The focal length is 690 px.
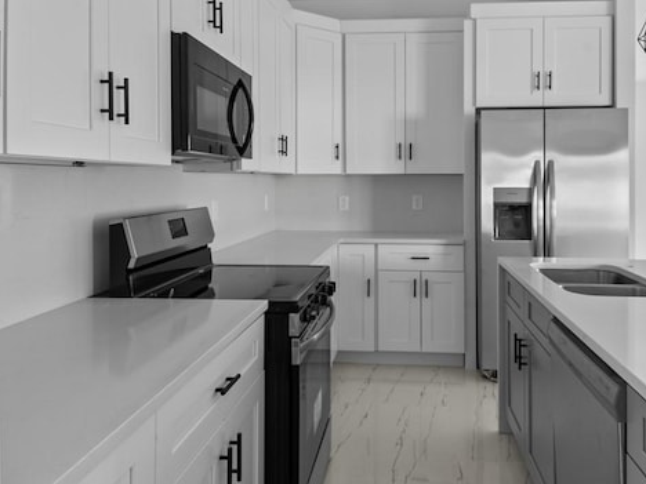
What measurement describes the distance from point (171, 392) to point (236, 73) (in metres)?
1.77

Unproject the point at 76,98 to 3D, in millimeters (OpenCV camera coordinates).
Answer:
(-528, -308, 1523)

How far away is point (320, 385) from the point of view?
2511 millimetres

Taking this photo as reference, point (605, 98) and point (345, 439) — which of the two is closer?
point (345, 439)

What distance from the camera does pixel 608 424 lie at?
148 centimetres

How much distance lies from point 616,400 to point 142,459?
932mm

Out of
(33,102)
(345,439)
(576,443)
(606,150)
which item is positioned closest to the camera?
(33,102)

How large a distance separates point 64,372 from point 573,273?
221cm

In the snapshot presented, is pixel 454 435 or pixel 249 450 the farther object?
pixel 454 435

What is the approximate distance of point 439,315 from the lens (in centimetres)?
441

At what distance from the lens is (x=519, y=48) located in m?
4.25

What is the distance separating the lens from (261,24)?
3.46 m

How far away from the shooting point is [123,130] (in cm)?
177

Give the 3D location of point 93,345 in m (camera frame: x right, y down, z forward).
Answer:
(-0.49, 0.22, 1.52)

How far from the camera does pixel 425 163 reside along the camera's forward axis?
4.64m

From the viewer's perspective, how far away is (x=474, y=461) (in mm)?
2890

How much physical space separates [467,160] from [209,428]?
3.28m

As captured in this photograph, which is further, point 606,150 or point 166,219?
point 606,150

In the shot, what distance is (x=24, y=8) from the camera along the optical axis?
131 centimetres

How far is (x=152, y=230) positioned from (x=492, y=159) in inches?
92.1

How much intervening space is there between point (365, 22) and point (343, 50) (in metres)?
0.23

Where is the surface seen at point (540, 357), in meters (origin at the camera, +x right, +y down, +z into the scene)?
(0.73, 0.39, 2.29)

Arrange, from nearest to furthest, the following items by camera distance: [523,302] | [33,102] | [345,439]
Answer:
[33,102]
[523,302]
[345,439]
